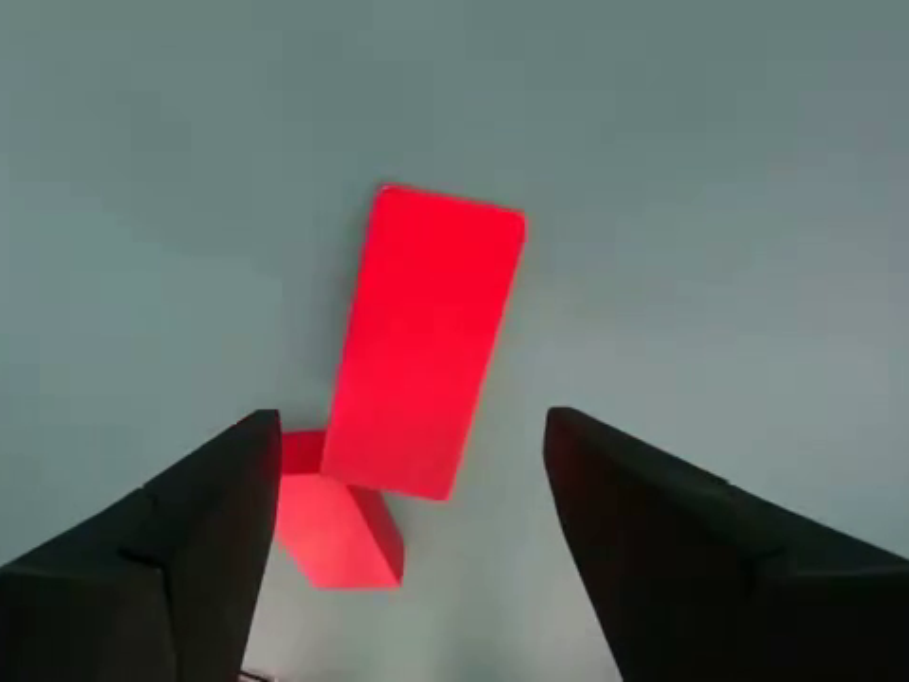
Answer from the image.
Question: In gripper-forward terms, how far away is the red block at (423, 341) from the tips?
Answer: 1.7 cm in the pointing direction.

